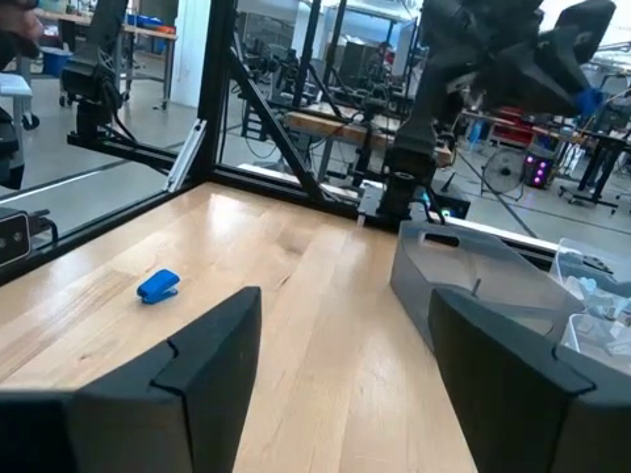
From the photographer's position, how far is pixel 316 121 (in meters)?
1.762

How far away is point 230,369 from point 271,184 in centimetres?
73.0

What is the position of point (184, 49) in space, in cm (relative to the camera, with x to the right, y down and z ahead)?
(-133.2, -190.7, 431.6)

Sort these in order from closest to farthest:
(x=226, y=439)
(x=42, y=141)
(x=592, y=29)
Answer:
(x=226, y=439) → (x=592, y=29) → (x=42, y=141)

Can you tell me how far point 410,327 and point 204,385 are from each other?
0.424 metres

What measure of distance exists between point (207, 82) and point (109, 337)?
1.730 ft

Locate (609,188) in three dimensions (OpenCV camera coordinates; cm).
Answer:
(311.0, -50.7, 447.9)

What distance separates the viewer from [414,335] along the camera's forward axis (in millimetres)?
454

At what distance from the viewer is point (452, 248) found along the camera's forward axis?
71.1 cm

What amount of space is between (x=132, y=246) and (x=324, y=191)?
379 mm

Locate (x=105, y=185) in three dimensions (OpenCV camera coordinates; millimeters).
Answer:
(-1319, -318, 2662)

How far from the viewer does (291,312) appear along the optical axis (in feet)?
1.462

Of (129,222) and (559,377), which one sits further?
(129,222)

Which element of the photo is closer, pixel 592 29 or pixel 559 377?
pixel 559 377

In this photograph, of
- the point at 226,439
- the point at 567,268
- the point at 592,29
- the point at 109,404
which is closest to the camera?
the point at 109,404

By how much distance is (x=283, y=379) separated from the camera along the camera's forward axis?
0.349m

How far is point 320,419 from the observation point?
0.317 meters

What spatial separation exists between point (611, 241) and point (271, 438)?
380.4 cm

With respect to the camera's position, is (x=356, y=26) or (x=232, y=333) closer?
(x=232, y=333)

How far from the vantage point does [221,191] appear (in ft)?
2.460

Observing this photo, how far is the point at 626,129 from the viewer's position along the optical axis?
4.179 m

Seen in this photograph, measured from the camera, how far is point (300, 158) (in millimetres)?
777

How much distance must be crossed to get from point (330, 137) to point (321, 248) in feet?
4.032

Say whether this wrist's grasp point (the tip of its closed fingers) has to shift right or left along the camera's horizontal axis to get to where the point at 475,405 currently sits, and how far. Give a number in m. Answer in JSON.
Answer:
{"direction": "right", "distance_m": 0.021}

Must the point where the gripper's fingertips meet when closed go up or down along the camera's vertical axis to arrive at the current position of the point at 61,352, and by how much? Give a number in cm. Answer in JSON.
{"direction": "down", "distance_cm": 7.0}

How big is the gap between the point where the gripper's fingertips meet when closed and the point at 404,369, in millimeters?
313

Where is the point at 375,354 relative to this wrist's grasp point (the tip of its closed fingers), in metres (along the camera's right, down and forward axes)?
(0.047, 0.094, 0.300)
